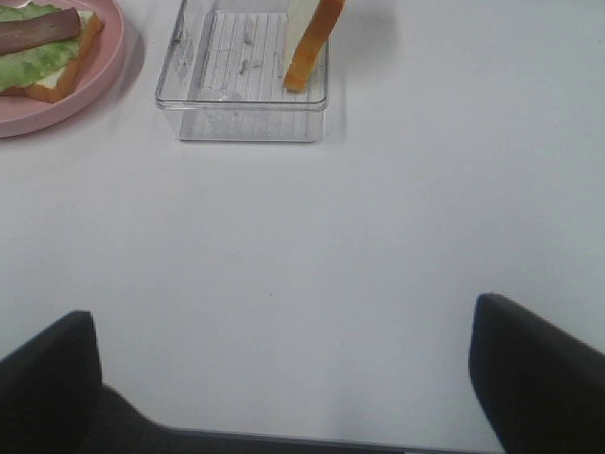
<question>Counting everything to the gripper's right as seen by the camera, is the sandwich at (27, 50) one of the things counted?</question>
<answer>no</answer>
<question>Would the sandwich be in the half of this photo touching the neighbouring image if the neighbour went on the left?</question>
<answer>yes</answer>
